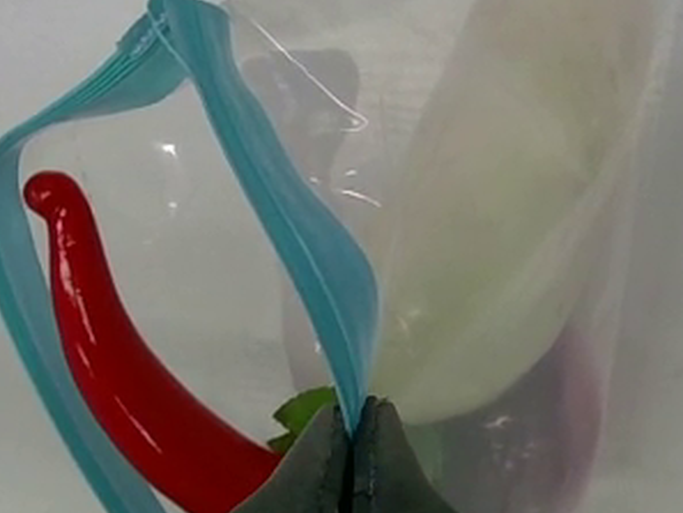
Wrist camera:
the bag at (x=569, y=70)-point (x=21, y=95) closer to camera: The bag at (x=569, y=70).
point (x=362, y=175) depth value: 29.7cm.
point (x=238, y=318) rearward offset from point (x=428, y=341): 7.7cm.
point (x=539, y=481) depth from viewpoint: 30.0cm.
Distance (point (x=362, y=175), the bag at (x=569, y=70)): 7.3cm.
